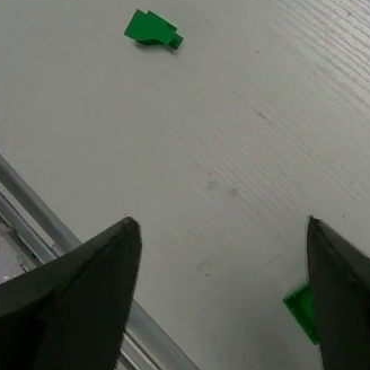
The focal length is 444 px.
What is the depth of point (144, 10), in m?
0.304
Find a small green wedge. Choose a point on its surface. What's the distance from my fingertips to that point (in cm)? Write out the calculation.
Where the fingertips would meet: pixel (223, 228), depth ≈ 14.9 cm
Small green wedge: pixel (152, 27), depth ≈ 28.6 cm
Forward = object depth − fingertip depth = 28.6 − 14.9 = 13.7 cm
Right of the fingertips ≈ -5.1 cm
Down from the fingertips ≈ -11.5 cm
Total distance = √(forward² + right² + down²) = √(13.7² + (-5.1)² + (-11.5)²) = 18.6 cm
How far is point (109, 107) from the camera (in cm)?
31.3
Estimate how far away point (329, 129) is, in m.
0.271
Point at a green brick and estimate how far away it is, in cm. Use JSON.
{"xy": [300, 309], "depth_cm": 25.8}
